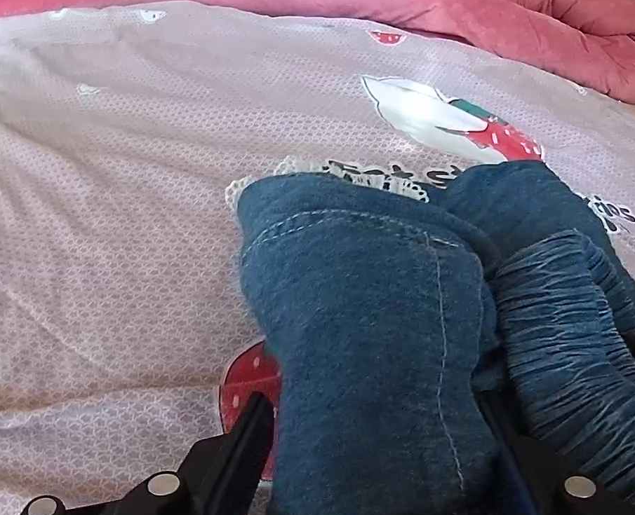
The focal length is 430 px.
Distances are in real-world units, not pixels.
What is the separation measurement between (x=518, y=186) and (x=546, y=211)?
21 mm

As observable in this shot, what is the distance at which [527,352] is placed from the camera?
105mm

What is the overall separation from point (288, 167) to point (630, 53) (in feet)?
3.217

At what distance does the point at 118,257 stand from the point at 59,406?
2.95 inches

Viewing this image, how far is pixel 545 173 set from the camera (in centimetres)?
20.0

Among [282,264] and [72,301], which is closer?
[282,264]

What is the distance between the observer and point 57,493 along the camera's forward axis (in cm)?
10.5

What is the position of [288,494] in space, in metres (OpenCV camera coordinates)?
(-0.006, 0.045, 0.073)

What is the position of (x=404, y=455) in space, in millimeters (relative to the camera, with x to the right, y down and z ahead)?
(16, 38, 76)

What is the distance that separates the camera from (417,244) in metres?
0.116

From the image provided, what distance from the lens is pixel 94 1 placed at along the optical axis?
0.464 meters

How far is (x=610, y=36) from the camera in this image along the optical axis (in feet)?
2.517

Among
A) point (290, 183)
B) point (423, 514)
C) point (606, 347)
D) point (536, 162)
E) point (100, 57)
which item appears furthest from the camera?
point (100, 57)

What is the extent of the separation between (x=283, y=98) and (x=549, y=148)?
0.757 feet

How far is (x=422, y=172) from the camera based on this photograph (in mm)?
267

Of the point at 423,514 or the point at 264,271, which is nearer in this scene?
the point at 423,514

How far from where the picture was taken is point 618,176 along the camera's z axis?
32.7cm

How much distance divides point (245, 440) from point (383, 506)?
0.112 ft

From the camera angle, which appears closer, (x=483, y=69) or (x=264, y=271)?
(x=264, y=271)

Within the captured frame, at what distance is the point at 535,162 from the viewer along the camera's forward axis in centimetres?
20.7

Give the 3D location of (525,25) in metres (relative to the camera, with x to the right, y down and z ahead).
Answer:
(0.328, -0.396, 0.582)

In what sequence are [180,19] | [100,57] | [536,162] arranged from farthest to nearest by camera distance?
[180,19] → [100,57] → [536,162]

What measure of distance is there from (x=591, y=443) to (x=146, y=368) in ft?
0.476
